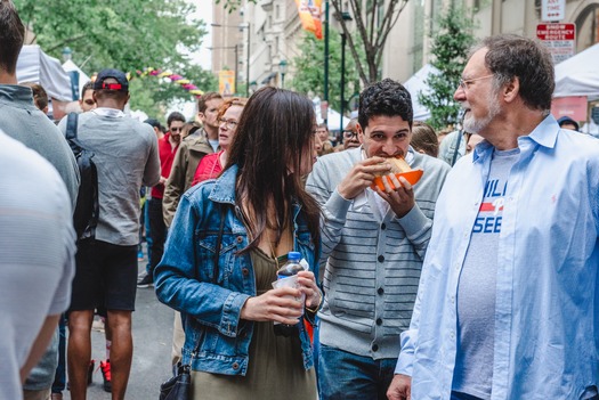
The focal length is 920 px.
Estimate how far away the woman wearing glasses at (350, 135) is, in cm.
1110.9
